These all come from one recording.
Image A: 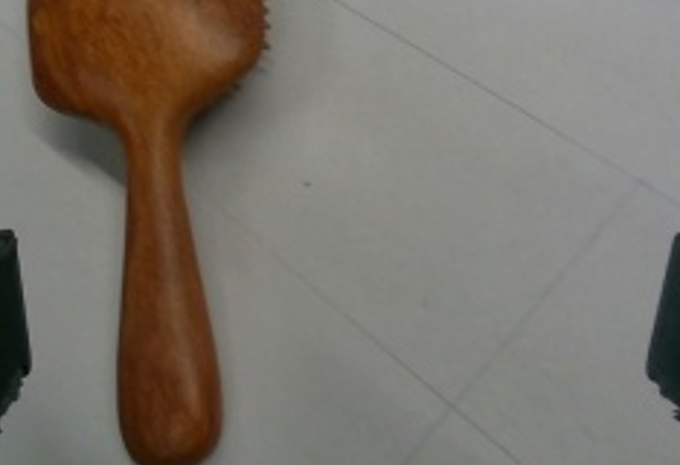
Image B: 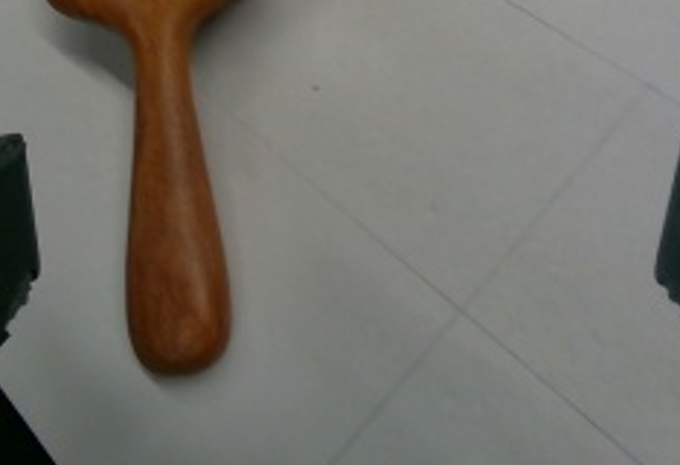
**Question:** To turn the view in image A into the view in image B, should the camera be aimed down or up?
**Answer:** down

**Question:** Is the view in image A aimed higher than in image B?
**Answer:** yes

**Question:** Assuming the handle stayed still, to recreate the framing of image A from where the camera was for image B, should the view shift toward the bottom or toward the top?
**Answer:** toward the top

